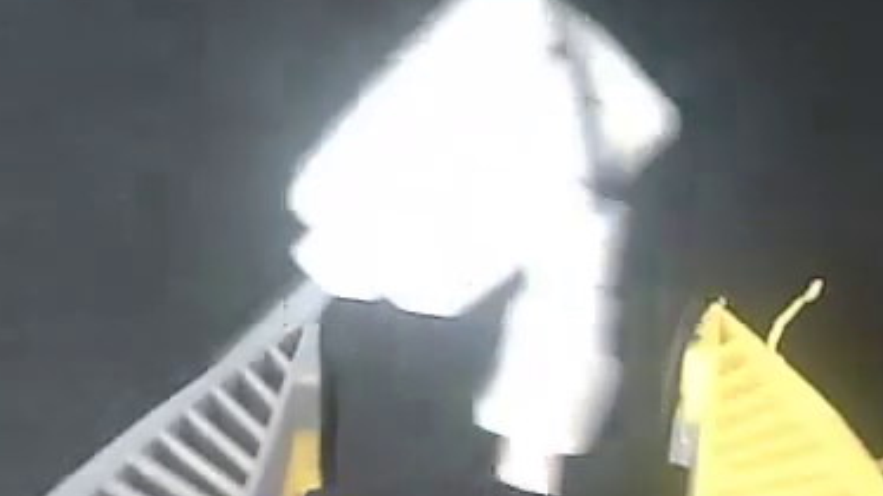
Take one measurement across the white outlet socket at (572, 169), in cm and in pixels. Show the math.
Real size ~ 5.0 cm
Edges: (432, 315), (652, 87)
Size in the image = sqrt((652 - 432)**2 + (315 - 87)**2) = 317 px
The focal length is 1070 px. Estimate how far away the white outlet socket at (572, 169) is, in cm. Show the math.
Distance = focal length * real size / size in the image = 1070 * 5.0 / 317 = 16.9 cm
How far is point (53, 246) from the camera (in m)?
0.171
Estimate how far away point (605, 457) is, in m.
0.183
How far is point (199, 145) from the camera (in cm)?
16.9
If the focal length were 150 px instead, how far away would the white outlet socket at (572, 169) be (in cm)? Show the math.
Distance = focal length * real size / size in the image = 150 * 5.0 / 317 = 2.4 cm
